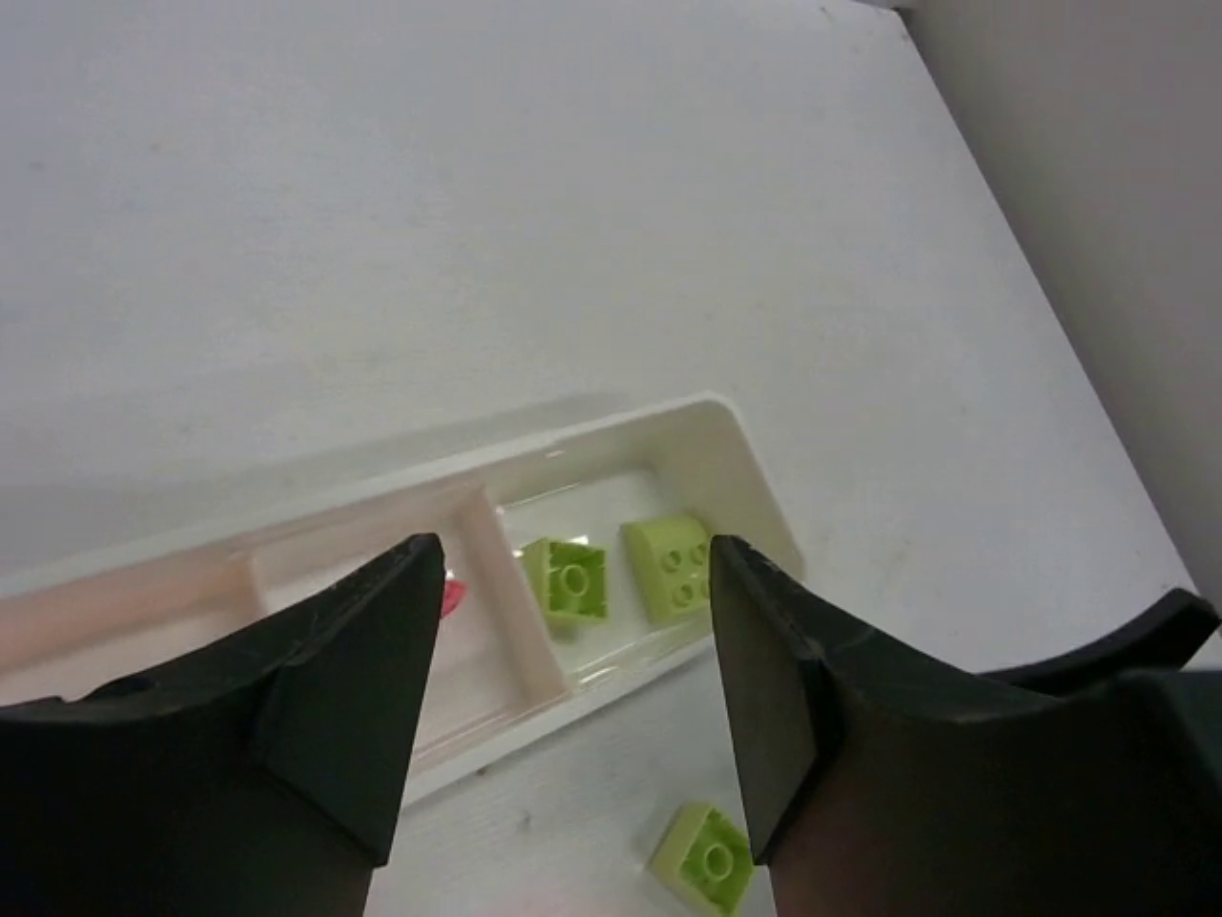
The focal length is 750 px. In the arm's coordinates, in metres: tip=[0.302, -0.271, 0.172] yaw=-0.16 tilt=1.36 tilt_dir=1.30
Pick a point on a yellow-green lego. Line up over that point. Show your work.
Yellow-green lego: pixel (669, 549)
Spot straight below the gripper: (412, 683)
Offset right in the image ≈ 0.102 m
Offset up in the image ≈ 0.062 m
Image right, in the arm's axes = (cos(yaw), sin(yaw)) = (cos(-0.16), sin(-0.16)) = (0.987, -0.159)
Image up, in the arm's axes = (-sin(yaw), cos(yaw)) = (0.159, 0.987)
Move = offset right × image right + offset up × image up = 0.102 × (0.987, -0.159) + 0.062 × (0.159, 0.987) = (0.111, 0.045) m
Target = tip + move = (0.302, -0.271) + (0.111, 0.045) = (0.413, -0.226) m
Distance to move = √(0.111² + 0.045²) = 0.120 m
Already lined up (within 0.02 m)? 0.120 ≥ 0.02, so no
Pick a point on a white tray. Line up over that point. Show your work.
White tray: pixel (90, 619)
Spot straight below the gripper: (412, 683)
Offset right in the image ≈ -0.106 m
Offset up in the image ≈ 0.007 m
Image right, in the arm's axes = (cos(yaw), sin(yaw)) = (cos(-0.16), sin(-0.16)) = (0.987, -0.159)
Image up, in the arm's axes = (-sin(yaw), cos(yaw)) = (0.159, 0.987)
Move = offset right × image right + offset up × image up = -0.106 × (0.987, -0.159) + 0.007 × (0.159, 0.987) = (-0.104, 0.024) m
Target = tip + move = (0.302, -0.271) + (-0.104, 0.024) = (0.198, -0.247) m
Distance to move = √((-0.104)² + 0.024²) = 0.107 m
Already lined up (within 0.02 m)? 0.107 ≥ 0.02, so no
